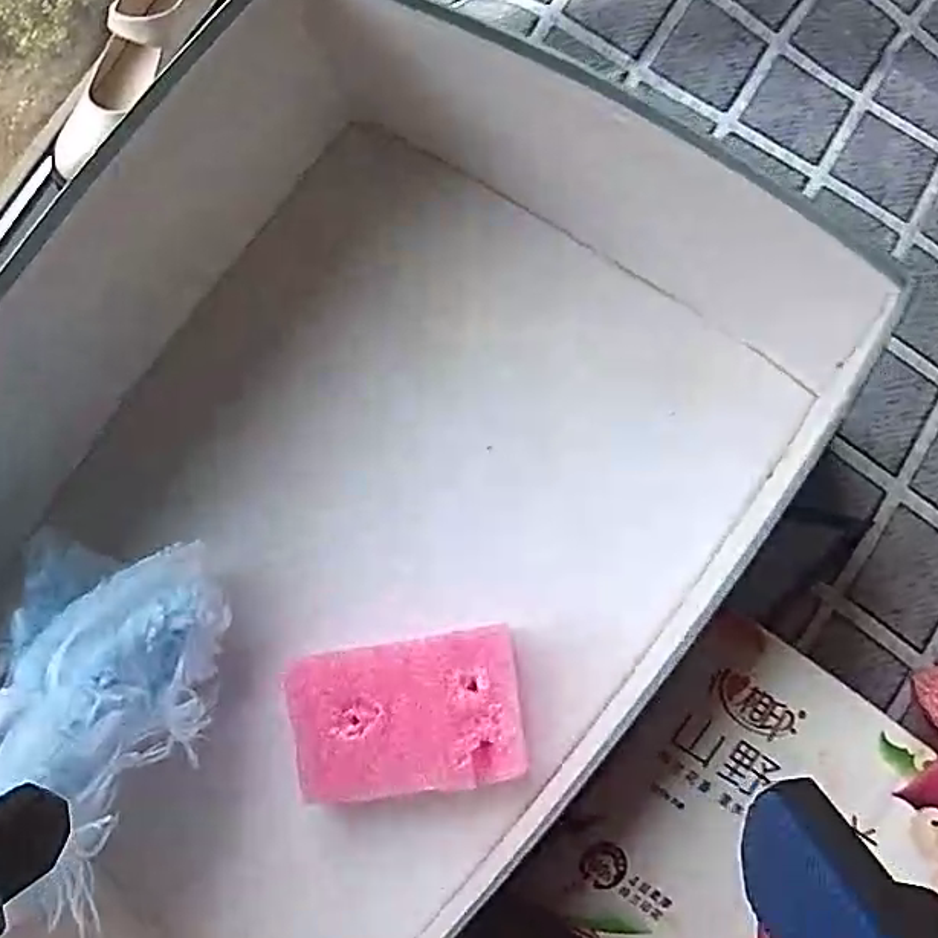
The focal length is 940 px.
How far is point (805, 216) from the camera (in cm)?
19.8
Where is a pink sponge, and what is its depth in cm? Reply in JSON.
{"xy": [388, 720], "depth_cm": 27.2}
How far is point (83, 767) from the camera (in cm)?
25.4
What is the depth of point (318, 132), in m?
0.324
